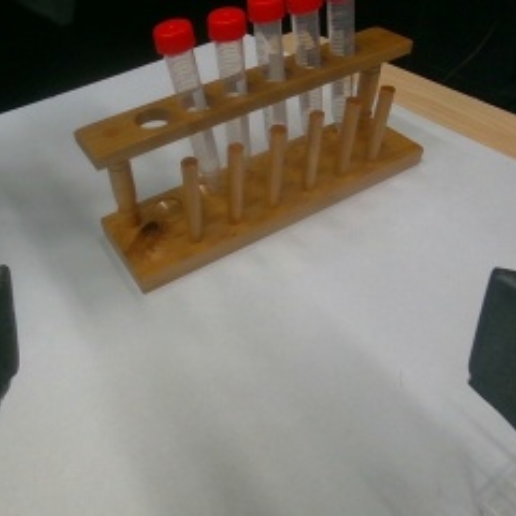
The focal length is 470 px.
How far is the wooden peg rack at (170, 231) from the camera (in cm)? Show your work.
Real size: about 19.3 cm
Edges: (118, 208), (390, 106)
Size in pixels = sqrt((390 - 118)^2 + (208 - 106)^2) = 290 px
Distance = focal length * real size / size in pixels = 470 * 19.3 / 290 = 31.3 cm
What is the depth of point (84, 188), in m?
0.377
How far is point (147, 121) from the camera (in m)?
0.284
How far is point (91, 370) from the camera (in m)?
0.257
